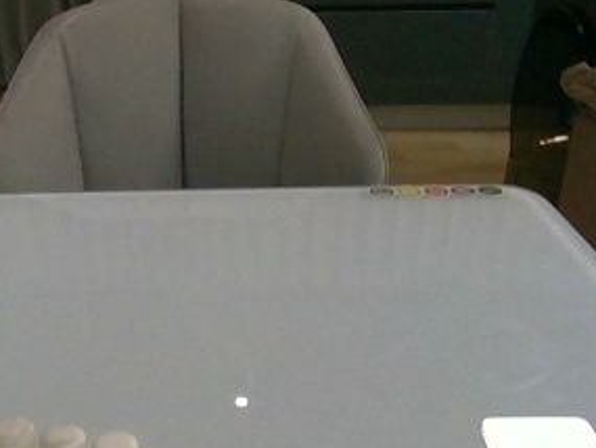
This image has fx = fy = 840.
The range from the camera to pixel (574, 440) is 54.0 cm.
The 3D distance between pixel (109, 86) and pixel (205, 348) comes to 49.4 cm.
Of pixel (484, 216) and pixel (105, 392), the shallower in depth is pixel (105, 392).
Pixel (205, 348) lies at roughly 61.5 cm from the camera.
Of pixel (109, 86) and pixel (492, 446), the one farther from the camera is pixel (109, 86).
